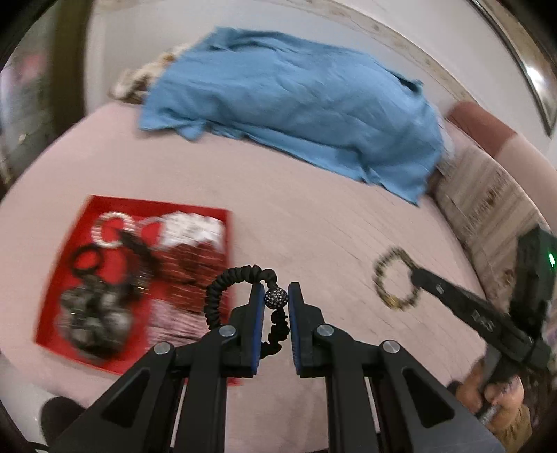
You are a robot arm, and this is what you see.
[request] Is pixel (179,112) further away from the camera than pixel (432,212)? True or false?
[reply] False
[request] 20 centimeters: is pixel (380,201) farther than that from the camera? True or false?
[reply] True
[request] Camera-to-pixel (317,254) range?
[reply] 35.2 centimeters
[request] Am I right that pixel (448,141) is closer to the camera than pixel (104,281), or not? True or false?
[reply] False
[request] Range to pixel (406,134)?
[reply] 54.8 centimeters
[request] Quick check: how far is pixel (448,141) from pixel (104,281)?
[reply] 107.2 centimeters
